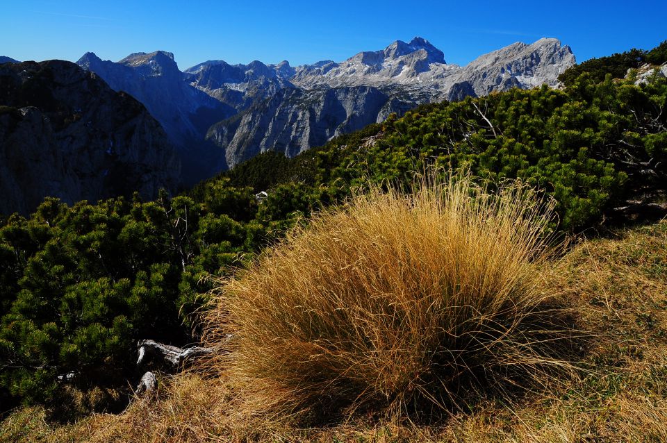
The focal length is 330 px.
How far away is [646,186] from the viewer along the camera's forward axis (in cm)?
501

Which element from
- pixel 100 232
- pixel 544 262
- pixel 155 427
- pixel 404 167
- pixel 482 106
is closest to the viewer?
pixel 155 427

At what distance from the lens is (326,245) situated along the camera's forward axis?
2803 millimetres

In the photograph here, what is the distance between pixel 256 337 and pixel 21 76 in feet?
312

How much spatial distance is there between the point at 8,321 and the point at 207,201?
10.3 feet

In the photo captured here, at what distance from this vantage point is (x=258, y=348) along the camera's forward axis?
8.38ft

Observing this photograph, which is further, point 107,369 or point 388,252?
point 107,369

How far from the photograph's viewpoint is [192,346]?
3.73m

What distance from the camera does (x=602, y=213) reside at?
442cm

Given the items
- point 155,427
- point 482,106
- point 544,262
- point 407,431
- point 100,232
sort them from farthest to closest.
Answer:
point 482,106, point 100,232, point 544,262, point 155,427, point 407,431

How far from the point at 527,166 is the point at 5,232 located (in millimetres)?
7310

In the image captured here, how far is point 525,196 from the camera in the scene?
13.4 ft

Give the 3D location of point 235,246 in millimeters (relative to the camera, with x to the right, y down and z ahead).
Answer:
(-1316, 342, 4512)

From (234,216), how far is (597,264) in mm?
5279

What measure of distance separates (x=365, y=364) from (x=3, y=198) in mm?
63994

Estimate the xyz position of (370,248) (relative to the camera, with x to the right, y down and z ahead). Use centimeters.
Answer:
(29, 21, 262)

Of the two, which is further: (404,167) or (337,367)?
(404,167)

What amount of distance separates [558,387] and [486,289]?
757 millimetres

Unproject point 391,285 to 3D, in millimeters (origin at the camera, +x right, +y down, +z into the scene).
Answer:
(419, 459, 2418)

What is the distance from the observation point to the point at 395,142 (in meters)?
7.98

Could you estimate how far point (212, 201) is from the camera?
5.89 m

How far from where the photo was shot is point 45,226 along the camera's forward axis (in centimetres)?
472

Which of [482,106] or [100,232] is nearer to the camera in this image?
[100,232]
